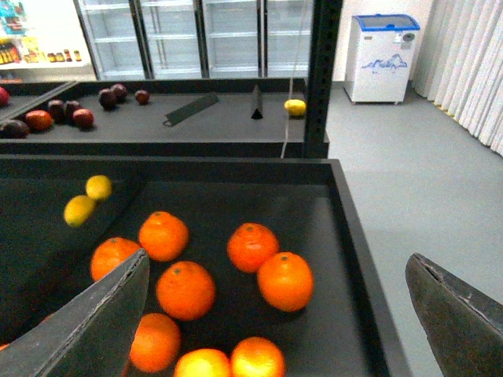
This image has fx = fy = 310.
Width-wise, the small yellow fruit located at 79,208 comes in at 8.1 cm.
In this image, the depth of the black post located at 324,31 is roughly 72.4 cm.
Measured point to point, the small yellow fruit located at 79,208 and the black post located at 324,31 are 71.8 cm apart.
